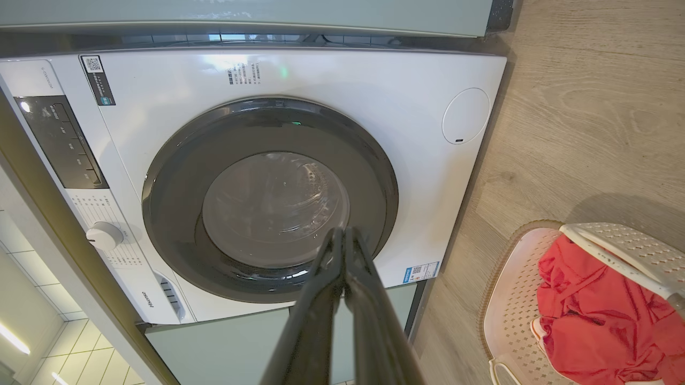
The spot at pixel (286, 32) lies at a distance from the basket located at (514, 299) of about 59.9 cm.
The spot at pixel (306, 107) appears at a camera distance of 42.5 cm.
In camera coordinates, the spot at pixel (286, 32) has a depth of 42.2 cm.
From the spot at pixel (524, 103) to the spot at pixel (306, 107) it is 42.6 cm.
